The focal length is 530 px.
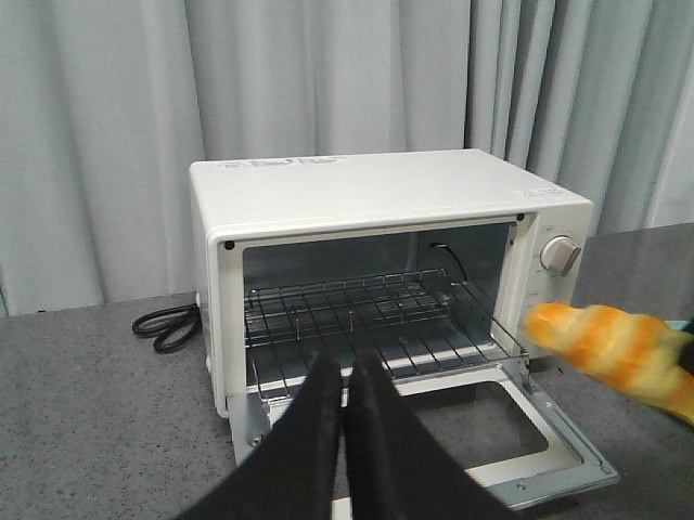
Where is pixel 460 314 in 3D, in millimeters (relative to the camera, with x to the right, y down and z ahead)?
(132, 90, 628)

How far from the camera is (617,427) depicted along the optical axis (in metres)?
0.52

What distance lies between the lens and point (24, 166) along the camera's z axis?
586 millimetres

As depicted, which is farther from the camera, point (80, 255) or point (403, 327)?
point (80, 255)

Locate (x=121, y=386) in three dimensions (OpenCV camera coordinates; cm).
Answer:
(-22.7, 14.9, 54.1)

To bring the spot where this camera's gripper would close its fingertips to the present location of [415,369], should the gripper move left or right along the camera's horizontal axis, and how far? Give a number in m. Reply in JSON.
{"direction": "right", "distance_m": 0.067}

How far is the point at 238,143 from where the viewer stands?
682 millimetres

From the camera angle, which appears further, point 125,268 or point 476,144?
point 476,144

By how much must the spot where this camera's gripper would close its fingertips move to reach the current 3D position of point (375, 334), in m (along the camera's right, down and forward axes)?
(0.031, 0.071, 0.462)

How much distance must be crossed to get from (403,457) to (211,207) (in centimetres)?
40.0

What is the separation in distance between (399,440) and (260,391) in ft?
1.38

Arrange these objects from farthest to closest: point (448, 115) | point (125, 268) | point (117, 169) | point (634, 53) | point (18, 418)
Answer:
point (634, 53), point (448, 115), point (125, 268), point (117, 169), point (18, 418)

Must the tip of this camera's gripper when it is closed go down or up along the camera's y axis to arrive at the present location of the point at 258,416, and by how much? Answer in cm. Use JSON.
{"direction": "down", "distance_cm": 11.8}

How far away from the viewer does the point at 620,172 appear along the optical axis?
3.030 ft

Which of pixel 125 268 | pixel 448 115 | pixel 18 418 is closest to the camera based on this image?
pixel 18 418

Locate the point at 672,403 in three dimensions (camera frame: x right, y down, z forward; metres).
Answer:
(0.183, 0.093, 0.303)

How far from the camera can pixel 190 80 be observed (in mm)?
613

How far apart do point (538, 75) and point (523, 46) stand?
47mm

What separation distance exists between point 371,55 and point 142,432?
493 mm

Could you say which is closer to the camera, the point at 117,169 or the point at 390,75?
the point at 117,169

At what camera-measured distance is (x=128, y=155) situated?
2.057 feet

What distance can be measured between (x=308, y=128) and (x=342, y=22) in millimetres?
138

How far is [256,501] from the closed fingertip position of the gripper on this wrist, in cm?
5.4

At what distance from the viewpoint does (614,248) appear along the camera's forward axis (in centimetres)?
91.2

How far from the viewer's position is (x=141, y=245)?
26.52 inches

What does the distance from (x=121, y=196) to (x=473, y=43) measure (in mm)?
495

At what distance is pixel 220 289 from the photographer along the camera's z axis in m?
0.42
